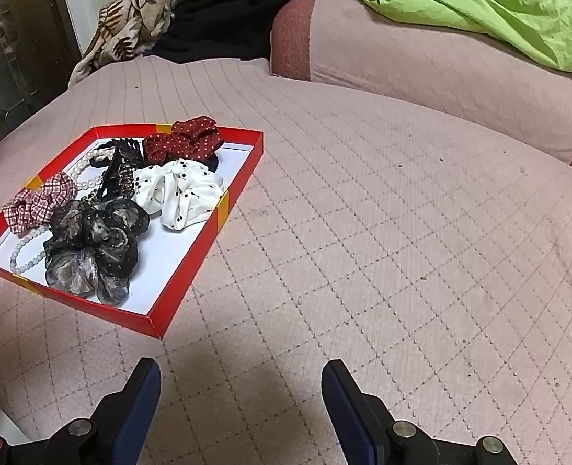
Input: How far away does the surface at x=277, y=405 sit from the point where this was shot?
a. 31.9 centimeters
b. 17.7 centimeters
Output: b
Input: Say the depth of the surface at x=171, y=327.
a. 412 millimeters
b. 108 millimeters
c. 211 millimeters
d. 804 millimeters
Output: c
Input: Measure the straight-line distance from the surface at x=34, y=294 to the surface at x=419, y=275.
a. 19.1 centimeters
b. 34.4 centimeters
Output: b
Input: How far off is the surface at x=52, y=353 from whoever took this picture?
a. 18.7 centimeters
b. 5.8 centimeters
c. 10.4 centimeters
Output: a
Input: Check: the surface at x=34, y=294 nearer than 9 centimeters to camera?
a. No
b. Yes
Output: a
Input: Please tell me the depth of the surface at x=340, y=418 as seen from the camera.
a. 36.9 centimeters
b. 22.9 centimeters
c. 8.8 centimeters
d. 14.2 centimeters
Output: c
